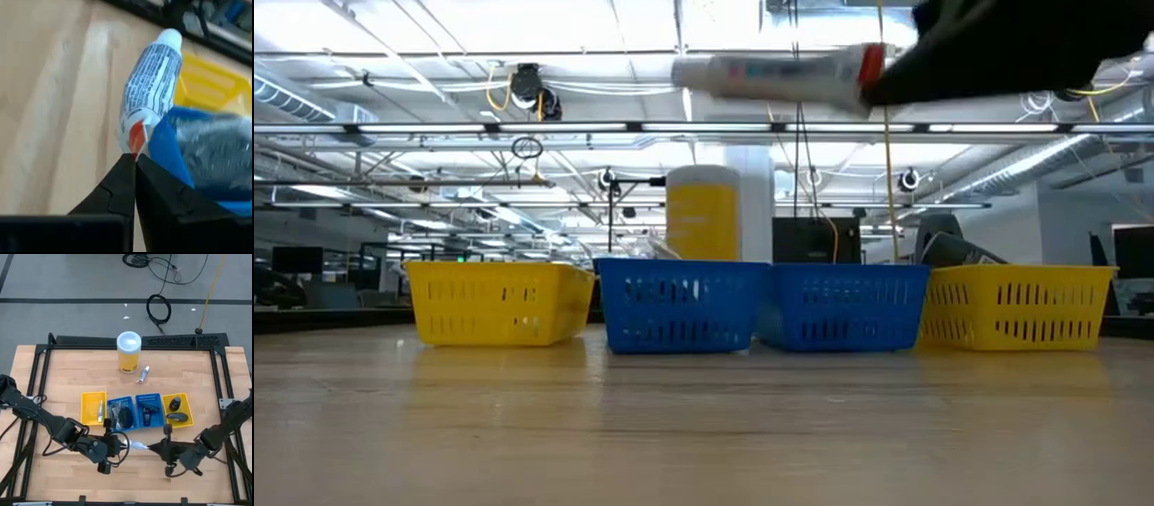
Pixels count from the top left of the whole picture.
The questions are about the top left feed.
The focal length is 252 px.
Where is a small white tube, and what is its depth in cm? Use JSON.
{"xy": [149, 88], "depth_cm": 11.5}
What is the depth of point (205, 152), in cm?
24.1
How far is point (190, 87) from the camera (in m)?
0.40
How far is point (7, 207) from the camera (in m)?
0.19
